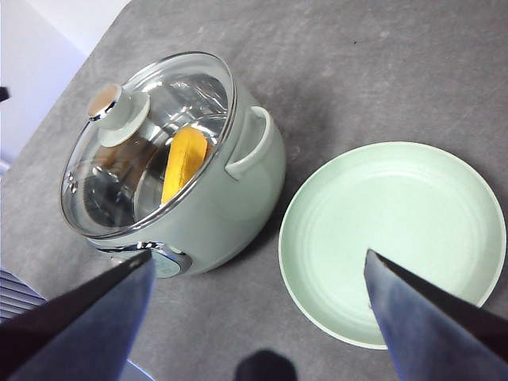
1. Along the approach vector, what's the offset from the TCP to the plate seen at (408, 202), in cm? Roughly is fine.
21 cm.
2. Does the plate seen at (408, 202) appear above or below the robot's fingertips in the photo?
Above.
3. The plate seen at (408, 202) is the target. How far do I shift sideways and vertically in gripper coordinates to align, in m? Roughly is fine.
0.15 m right, 0.07 m down.
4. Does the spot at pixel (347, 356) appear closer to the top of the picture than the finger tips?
No.
